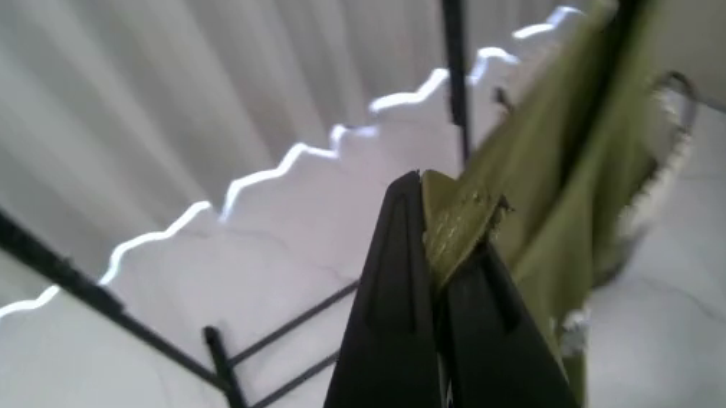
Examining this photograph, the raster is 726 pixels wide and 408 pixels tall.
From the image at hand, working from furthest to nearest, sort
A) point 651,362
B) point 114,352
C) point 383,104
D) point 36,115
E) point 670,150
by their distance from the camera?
point 383,104 → point 114,352 → point 36,115 → point 651,362 → point 670,150

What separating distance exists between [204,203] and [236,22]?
58.1cm

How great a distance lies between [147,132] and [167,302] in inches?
19.17

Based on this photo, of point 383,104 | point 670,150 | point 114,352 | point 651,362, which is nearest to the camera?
point 670,150

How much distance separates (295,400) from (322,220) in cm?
53.0

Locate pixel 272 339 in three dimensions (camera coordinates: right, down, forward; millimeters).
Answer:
(-230, 350, 1203)

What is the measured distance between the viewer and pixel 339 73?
146.2 centimetres

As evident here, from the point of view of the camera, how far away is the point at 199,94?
1.304m

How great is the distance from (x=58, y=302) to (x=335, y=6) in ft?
4.006

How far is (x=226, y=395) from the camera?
1091 mm

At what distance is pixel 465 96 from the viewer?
2.894 ft

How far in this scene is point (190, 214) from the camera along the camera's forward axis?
1.530 meters

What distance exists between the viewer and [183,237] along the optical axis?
1505mm

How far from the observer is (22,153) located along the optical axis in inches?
46.75

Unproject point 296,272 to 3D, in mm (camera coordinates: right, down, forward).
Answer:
(-185, 195, 1328)

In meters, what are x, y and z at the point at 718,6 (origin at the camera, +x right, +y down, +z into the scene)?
(0.997, -0.556, 1.241)

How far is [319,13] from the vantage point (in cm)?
131.0

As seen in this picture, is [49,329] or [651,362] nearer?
[651,362]

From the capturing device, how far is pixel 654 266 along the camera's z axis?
43.70 inches

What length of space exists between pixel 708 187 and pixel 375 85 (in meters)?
1.030

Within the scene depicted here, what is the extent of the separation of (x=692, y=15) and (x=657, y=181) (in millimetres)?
870

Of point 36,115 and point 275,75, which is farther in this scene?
point 275,75
